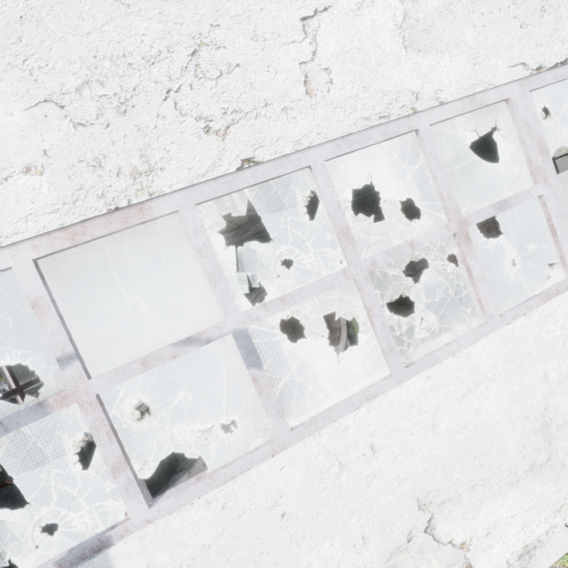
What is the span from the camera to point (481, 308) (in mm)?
3162

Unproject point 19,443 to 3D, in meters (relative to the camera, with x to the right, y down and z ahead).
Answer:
(-5.06, 3.05, 5.44)

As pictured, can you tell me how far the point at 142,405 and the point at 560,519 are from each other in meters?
8.30

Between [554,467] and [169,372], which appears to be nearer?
[554,467]

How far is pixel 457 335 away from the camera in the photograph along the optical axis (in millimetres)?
3137

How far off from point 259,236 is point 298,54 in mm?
18383

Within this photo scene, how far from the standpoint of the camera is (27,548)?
15.1 feet

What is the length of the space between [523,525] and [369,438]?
7.12 ft

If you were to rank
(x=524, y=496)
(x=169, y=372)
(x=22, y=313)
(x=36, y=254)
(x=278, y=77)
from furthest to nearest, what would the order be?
(x=169, y=372) → (x=22, y=313) → (x=524, y=496) → (x=278, y=77) → (x=36, y=254)

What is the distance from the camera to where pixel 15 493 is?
541 cm

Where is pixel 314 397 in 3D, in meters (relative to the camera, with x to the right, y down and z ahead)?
(0.95, 3.52, 8.84)

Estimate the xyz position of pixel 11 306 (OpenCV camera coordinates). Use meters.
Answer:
(-7.00, 0.58, 7.29)

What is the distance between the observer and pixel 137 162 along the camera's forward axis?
93.2 inches

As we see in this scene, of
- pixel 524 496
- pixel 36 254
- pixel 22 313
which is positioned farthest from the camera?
pixel 22 313

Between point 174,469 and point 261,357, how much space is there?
12.6ft

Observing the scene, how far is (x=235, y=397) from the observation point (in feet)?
37.4

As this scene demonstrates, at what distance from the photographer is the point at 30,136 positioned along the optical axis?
221 cm

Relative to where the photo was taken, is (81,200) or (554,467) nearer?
(81,200)

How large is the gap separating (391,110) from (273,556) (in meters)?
4.37

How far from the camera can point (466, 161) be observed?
871 inches

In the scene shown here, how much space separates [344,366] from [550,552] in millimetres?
6924

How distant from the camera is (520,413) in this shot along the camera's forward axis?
3150 millimetres
